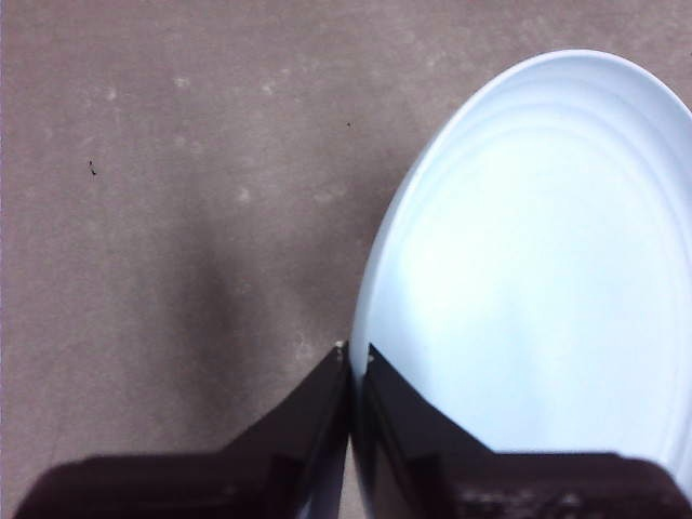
Prompt: whether the spot at pixel 619,283 is farther from the viewer than the spot at pixel 381,110
Response: no

Prompt: How far is the spot at pixel 63,422 from the spot at pixel 408,333 in cm?
Response: 30.7 centimeters

Prompt: closer one? the spot at pixel 408,333 / the spot at pixel 216,128
Response: the spot at pixel 408,333

Prompt: Which is closer to where the photo was taken from, the spot at pixel 63,422 or the spot at pixel 450,112?
Response: the spot at pixel 63,422

Prompt: What's the z-distance of the spot at pixel 50,415 from the camera in cm?
Response: 34.7 centimeters

